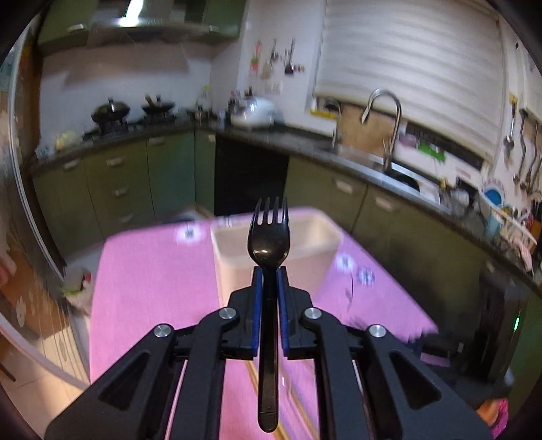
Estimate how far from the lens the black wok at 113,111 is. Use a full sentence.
The distance between the lens and the black wok at 113,111 is 97cm.
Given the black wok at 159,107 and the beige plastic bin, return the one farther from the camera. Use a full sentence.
Between the black wok at 159,107 and the beige plastic bin, the greater distance from the camera belongs to the black wok.
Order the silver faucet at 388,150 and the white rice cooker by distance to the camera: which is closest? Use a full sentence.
Weighing the silver faucet at 388,150 against the white rice cooker for camera distance, the nearer is the silver faucet.
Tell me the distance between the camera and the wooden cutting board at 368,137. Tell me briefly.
The wooden cutting board at 368,137 sits 114cm from the camera.
